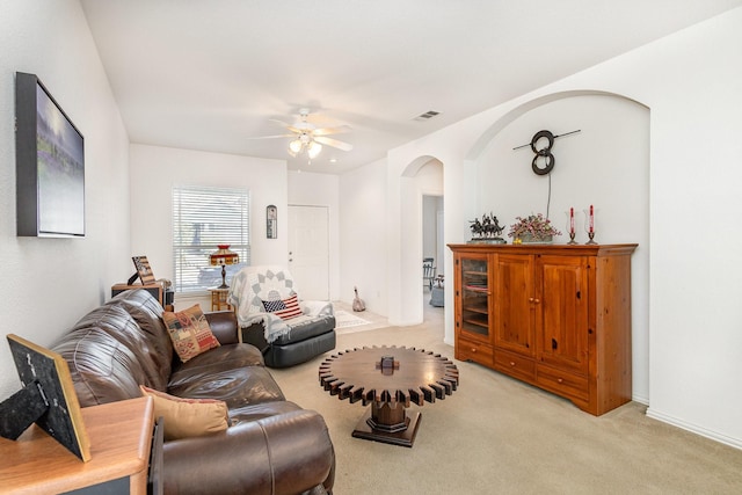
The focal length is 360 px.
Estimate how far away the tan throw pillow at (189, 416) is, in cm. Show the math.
Edge pixels: (141, 392), (228, 409)
True span ≈ 29.8 cm
Span in the image = √((228 − 141)² + (409 − 392)²) = 89 px
Depth = focal length × true span / span in the image = 360 × 29.8 / 89 = 120.5 cm
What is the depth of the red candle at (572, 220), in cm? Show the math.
Edge pixels: (572, 206), (571, 233)
True span ≈ 24.5 cm
Span in the image = √((572 − 571)² + (233 − 206)²) = 27 px
Depth = focal length × true span / span in the image = 360 × 24.5 / 27 = 326.7 cm
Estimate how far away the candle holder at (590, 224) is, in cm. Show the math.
Edge pixels: (590, 204), (591, 244)
True span ≈ 34.3 cm
Span in the image = √((591 − 590)² + (244 − 204)²) = 40 px
Depth = focal length × true span / span in the image = 360 × 34.3 / 40 = 308.7 cm
